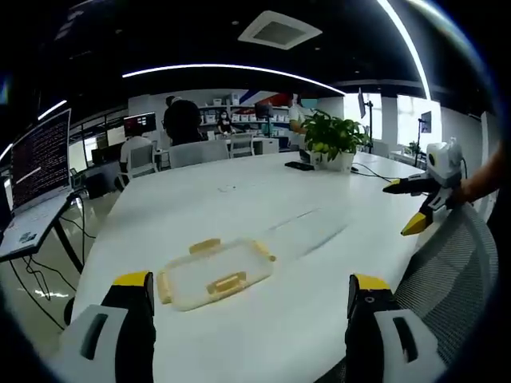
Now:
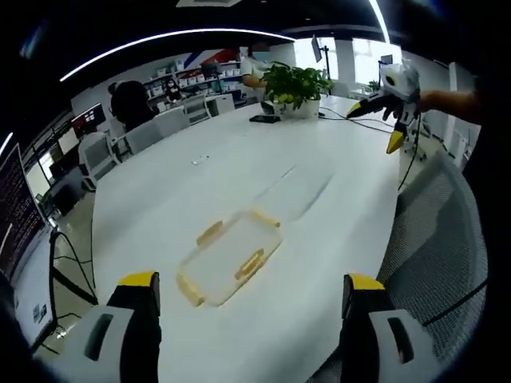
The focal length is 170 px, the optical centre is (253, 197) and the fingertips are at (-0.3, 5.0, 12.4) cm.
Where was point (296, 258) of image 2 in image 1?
[279, 294]
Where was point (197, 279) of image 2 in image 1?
[177, 282]
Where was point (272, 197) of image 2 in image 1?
[280, 233]
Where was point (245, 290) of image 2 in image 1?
[217, 306]
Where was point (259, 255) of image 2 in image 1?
[240, 278]
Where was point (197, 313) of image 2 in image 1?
[163, 311]
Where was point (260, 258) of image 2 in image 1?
[241, 281]
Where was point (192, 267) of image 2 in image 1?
[178, 272]
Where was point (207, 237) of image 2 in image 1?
[201, 249]
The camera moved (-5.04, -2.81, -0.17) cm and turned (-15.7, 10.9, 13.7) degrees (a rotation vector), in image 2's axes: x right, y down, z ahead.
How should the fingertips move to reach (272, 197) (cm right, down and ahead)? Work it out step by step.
Match in image 1: (280, 233)
Lens distortion: small
Corrected for the turn = (280, 233) rotated by (15.7, -10.9, -13.7) degrees = (249, 183)
Shift in x = 249 - 272 = -23 px
Pixels from centre = 249 - 253 = -4 px
Depth = (focal length * move right - pixels from centre * move ahead) / shift = (170 * (-5.04) - (-4) * (-0.17)) / (-23) = (-856.8 - 0.68) / (-23) = -857.48 / (-23) = 37.3 cm
Right of the camera = (x - centre x) * depth / focal length = (272 - 253) * 37.3 / 170 = 4.2 cm
Down from the camera = (y - centre y) * depth / focal length = (197 - 197) * 37.3 / 170 = 0.0 cm
Offset = (right, down, depth) - fingertips = (4.2, 0.0, 37.3) - (-0.3, 5.0, 12.4) = (4.5, -5.0, 24.9) cm
Between the fingers? no
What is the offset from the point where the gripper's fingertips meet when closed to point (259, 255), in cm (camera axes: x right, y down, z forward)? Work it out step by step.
Match in image 1: (240, 278)
Lens distortion: small
Corrected for the turn = (240, 278) rotated by (15.7, -10.9, -13.7) degrees = (223, 232)
Shift in x = 223 - 259 = -36 px
Pixels from centre = 223 - 253 = -30 px
Depth = (focal length * move right - pixels from centre * move ahead) / shift = (170 * (-5.04) - (-30) * (-0.17)) / (-36) = (-856.8 - 5.1) / (-36) = -861.9 / (-36) = 23.9 cm
Right of the camera ≈ 1.0 cm
Down from the camera ≈ 8.5 cm
Offset = (right, down, depth) - fingertips = (1.0, 8.5, 23.9) - (-0.3, 5.0, 12.4) = (1.3, 3.5, 11.5) cm
Between the fingers? no
